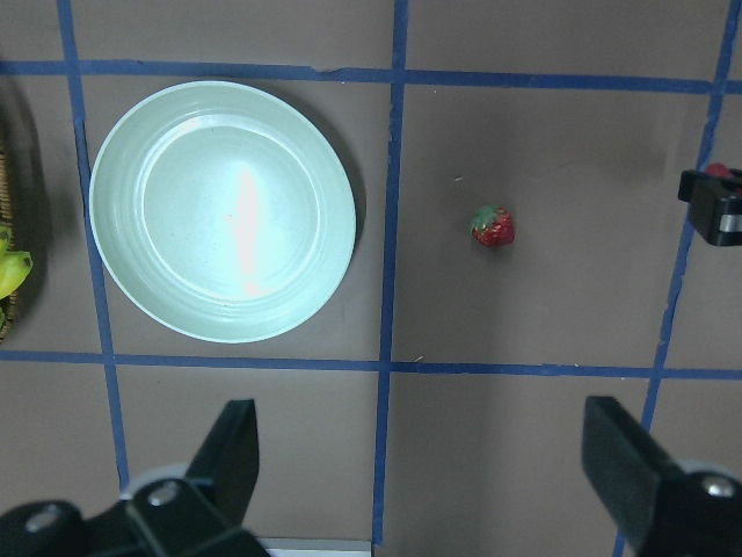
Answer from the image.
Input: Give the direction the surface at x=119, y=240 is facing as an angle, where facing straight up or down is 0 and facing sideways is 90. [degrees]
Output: 34°.
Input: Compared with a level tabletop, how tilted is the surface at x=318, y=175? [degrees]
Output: 22°.
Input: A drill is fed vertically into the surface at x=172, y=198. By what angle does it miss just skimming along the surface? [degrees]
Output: 87°.
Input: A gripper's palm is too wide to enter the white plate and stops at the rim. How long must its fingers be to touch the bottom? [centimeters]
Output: 1.9 centimeters.
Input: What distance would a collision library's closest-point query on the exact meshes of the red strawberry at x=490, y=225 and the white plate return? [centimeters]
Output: 9.2 centimeters.
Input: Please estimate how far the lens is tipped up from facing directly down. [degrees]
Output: 18°.
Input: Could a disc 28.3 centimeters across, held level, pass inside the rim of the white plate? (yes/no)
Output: No.
